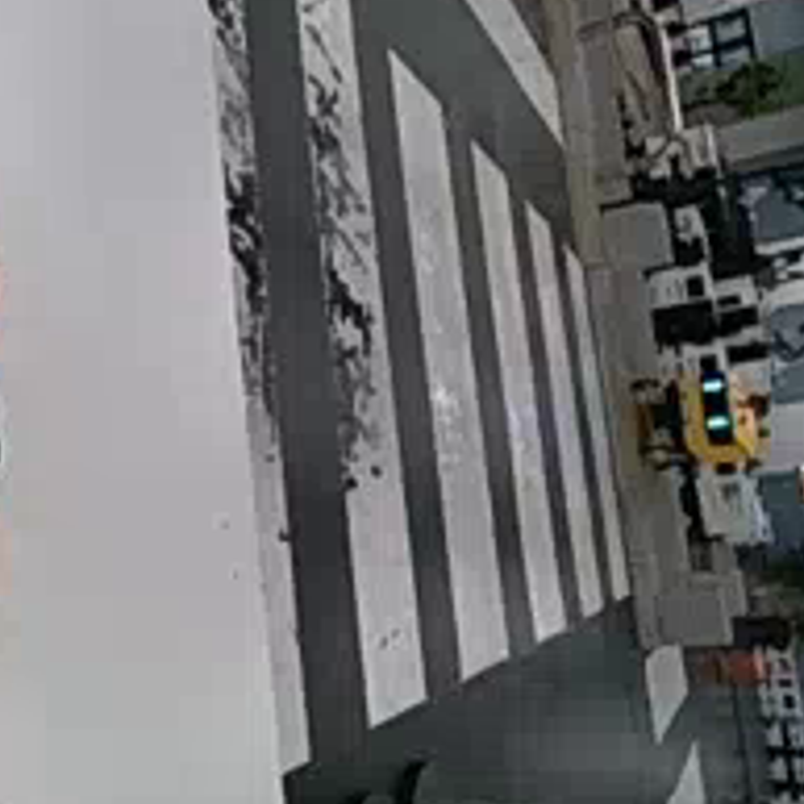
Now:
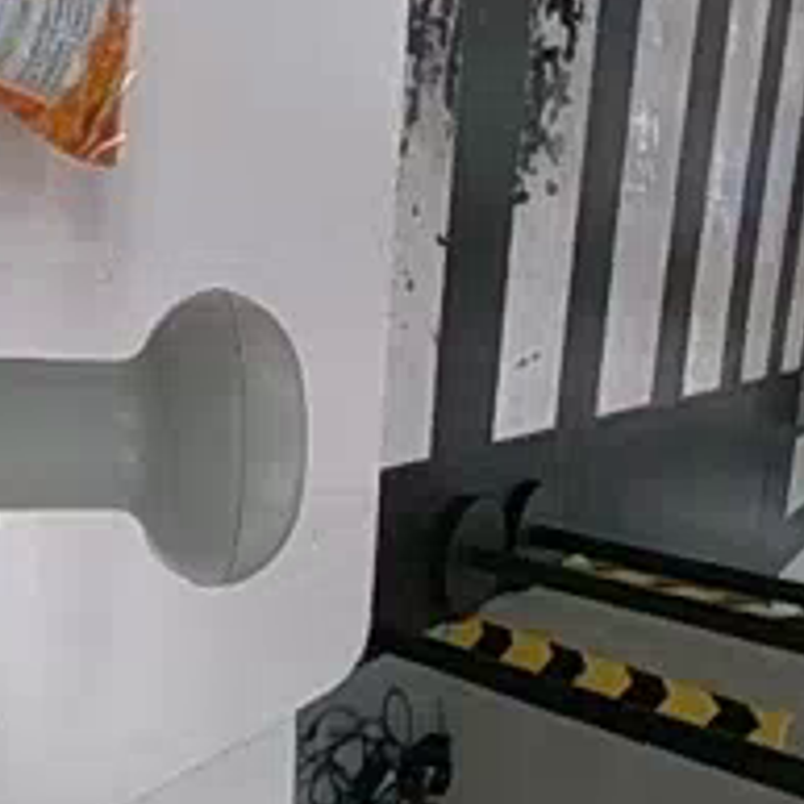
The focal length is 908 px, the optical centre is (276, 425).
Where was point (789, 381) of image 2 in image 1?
[624, 608]
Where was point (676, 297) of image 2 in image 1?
[508, 552]
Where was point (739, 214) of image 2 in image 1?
[542, 466]
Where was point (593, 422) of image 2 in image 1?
[460, 687]
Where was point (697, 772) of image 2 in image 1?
out of view
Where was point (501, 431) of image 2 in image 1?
[377, 715]
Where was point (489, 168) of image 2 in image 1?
[317, 463]
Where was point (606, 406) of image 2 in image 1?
[469, 668]
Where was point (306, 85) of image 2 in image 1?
[161, 469]
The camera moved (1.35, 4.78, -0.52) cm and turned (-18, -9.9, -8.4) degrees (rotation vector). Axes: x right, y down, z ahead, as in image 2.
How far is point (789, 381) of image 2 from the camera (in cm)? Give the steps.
Match in image 1: (624, 608)
Lens distortion: small
Without the rotation = (624, 608) rotated by (18, 9.9, 8.4) degrees = (796, 387)
Parallax in x = 796 - 789 = 7 px, too small to triangulate
Estimated depth: about 525.1 cm
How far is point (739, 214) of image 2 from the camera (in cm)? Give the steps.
Match in image 1: (542, 466)
Lens distortion: small
Without the rotation = (542, 466) rotated by (18, 9.9, 8.4) degrees = (747, 223)
Parallax in y = 223 - 214 = 9 px, too small to triangulate
Estimated depth: about 389.1 cm
